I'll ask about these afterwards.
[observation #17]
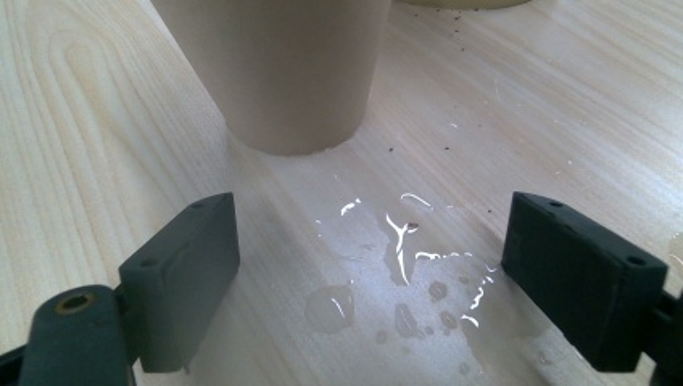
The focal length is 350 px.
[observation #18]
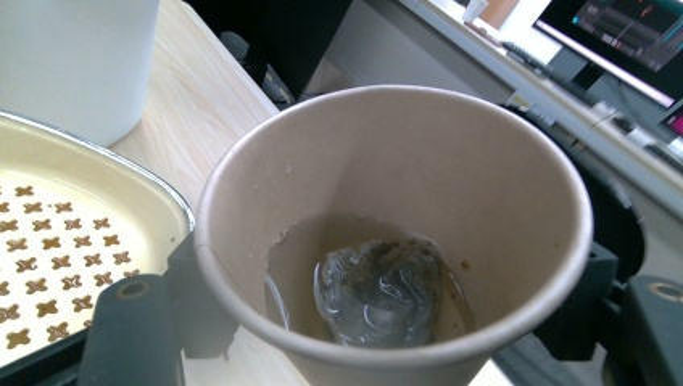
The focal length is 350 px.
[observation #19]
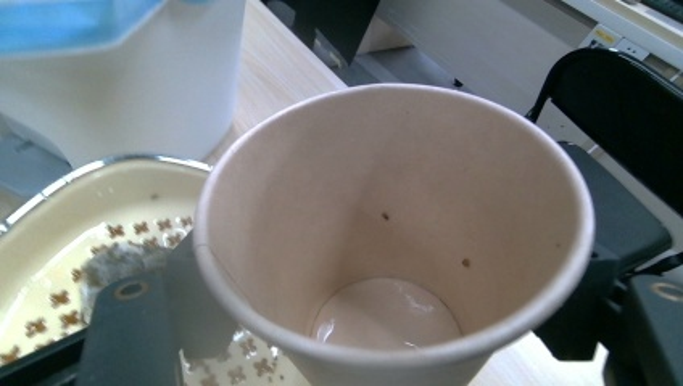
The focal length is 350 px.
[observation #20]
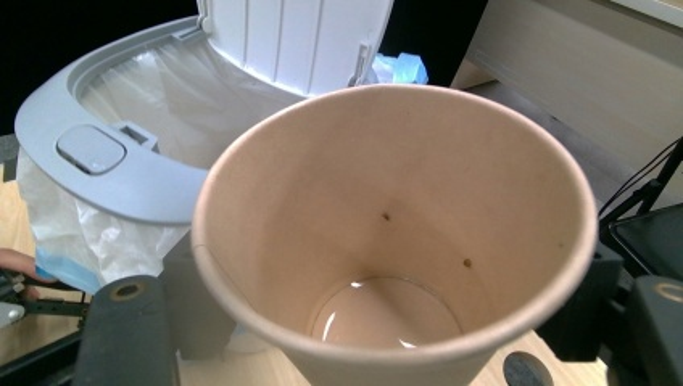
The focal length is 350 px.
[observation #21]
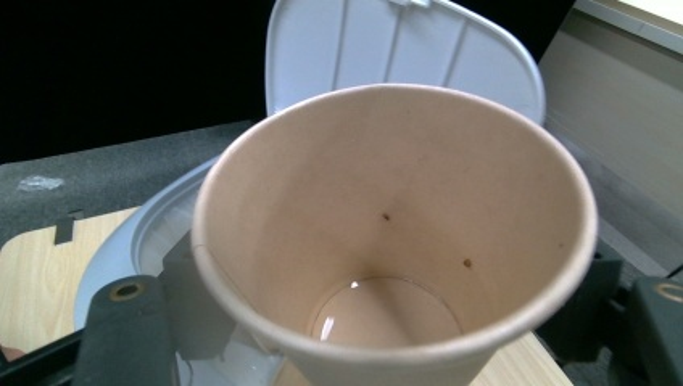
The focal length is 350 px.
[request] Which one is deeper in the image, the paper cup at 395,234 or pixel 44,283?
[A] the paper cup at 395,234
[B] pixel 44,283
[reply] B
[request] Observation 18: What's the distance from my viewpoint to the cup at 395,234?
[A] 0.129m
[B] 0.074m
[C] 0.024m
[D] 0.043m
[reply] A
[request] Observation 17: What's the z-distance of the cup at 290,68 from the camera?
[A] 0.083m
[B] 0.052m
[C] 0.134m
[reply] A
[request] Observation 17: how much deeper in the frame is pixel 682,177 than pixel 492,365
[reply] 0.027m
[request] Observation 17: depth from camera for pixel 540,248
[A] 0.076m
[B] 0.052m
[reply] A
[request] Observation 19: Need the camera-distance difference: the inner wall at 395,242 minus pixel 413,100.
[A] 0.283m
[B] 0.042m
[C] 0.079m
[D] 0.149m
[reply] B
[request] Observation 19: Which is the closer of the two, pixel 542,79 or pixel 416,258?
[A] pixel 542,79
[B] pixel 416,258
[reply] B
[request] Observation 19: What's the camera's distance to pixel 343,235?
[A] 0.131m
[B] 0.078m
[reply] A
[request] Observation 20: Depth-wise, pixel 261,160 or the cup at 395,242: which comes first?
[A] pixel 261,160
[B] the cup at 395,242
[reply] A
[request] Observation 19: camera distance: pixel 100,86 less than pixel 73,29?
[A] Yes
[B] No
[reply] B
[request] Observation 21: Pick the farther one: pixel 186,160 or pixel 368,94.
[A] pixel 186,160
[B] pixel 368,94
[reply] A
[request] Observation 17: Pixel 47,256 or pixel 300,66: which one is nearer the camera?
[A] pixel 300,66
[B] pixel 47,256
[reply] A
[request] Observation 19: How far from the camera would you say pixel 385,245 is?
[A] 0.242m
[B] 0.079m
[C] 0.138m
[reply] C
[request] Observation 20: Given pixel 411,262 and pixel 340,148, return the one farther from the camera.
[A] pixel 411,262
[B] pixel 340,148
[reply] A
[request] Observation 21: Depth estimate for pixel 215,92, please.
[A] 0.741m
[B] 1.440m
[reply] B
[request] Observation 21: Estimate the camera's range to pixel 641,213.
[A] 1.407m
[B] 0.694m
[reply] A
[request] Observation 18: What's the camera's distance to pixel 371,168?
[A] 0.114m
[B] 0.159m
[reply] A
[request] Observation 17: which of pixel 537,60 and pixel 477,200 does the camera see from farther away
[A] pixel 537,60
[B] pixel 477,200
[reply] A
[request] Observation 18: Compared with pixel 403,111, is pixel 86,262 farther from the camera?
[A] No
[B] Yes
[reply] B
